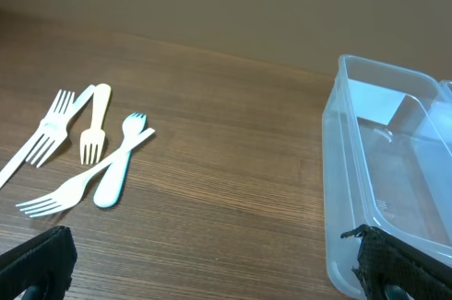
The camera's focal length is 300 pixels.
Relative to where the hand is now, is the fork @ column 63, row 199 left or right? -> left
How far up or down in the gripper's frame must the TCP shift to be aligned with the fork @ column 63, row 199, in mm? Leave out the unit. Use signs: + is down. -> 105
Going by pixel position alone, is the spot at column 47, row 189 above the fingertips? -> yes
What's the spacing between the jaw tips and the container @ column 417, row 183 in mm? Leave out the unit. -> 383
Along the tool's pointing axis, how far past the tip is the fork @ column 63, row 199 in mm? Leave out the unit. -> 153
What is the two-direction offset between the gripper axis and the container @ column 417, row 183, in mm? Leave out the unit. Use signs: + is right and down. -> 255, 150
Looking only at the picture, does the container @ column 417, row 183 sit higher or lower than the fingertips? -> higher
